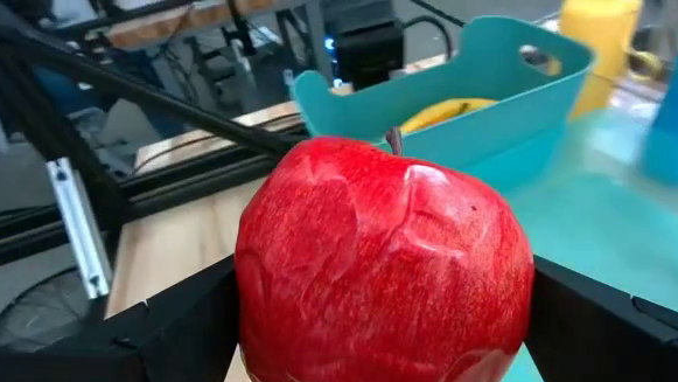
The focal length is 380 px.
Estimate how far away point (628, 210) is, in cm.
35.8
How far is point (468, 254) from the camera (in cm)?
7.5
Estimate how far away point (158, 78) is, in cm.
135.0
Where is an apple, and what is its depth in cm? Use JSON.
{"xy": [384, 280], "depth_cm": 7.2}
